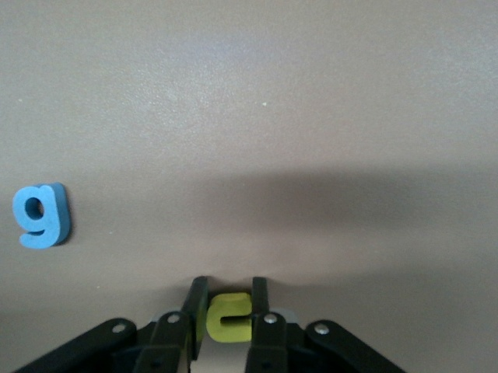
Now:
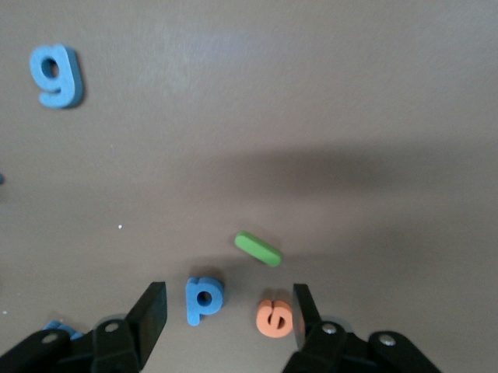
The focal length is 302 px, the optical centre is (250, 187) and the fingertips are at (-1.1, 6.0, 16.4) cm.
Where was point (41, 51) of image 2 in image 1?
[26, 193]
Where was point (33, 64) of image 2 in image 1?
[16, 206]
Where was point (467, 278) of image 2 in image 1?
out of view
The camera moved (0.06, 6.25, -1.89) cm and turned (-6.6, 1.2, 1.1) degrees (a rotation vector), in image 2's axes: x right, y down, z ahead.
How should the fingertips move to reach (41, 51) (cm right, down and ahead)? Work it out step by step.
Same point in image 1: (26, 193)
Lens distortion: small
Without the rotation = (26, 193) rotated by (6.6, -1.2, -1.1) degrees = (15, 162)
Disparity in y = 162 - 51 = 111 px
Pixels from centre = 162 - 187 = -25 px
Depth = (focal length · move down - pixels from centre · move ahead) / disparity = (302 · 6.25 - (-25) · (-1.89)) / 111 = (1887.5 - 47.25) / 111 = 1840.25 / 111 = 16.6 cm
Right of the camera ≈ -11.7 cm
Down from the camera ≈ -7.6 cm
Offset = (right, down, depth) - fingertips = (-11.7, -7.6, 16.6) - (-1.1, 6.0, 16.4) = (-10.6, -13.6, 0.2) cm
Between the fingers? no
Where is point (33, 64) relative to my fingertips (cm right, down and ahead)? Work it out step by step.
Same point in image 1: (16, 206)
Lens distortion: small
Without the rotation = (16, 206) rotated by (6.6, -1.2, -1.1) degrees = (6, 176)
Disparity in y = 176 - 64 = 112 px
Pixels from centre = 176 - 187 = -11 px
Depth = (focal length · move down - pixels from centre · move ahead) / disparity = (302 · 6.25 - (-11) · (-1.89)) / 112 = (1887.5 - 20.79) / 112 = 1866.71 / 112 = 16.7 cm
Right of the camera ≈ -12.2 cm
Down from the camera ≈ -6.9 cm
Offset = (right, down, depth) - fingertips = (-12.2, -6.9, 16.7) - (-1.1, 6.0, 16.4) = (-11.1, -12.9, 0.3) cm
Between the fingers? no
